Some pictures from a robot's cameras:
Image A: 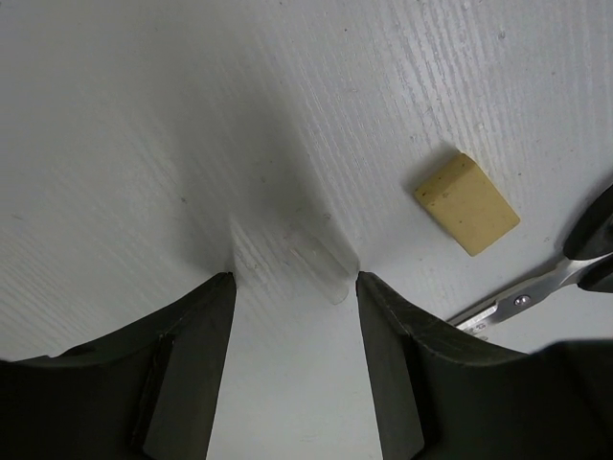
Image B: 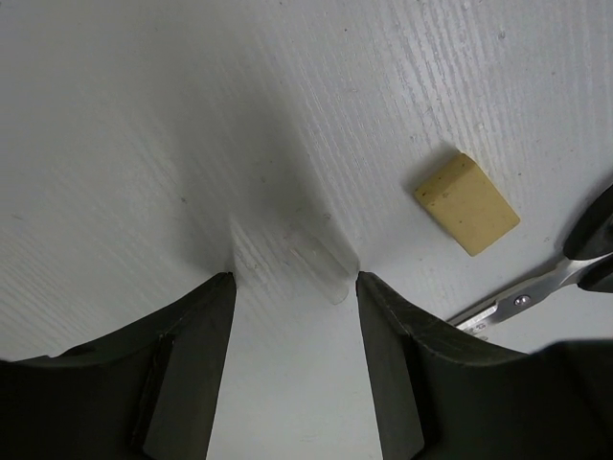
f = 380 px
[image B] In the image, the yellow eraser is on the right.
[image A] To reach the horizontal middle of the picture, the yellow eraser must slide left.
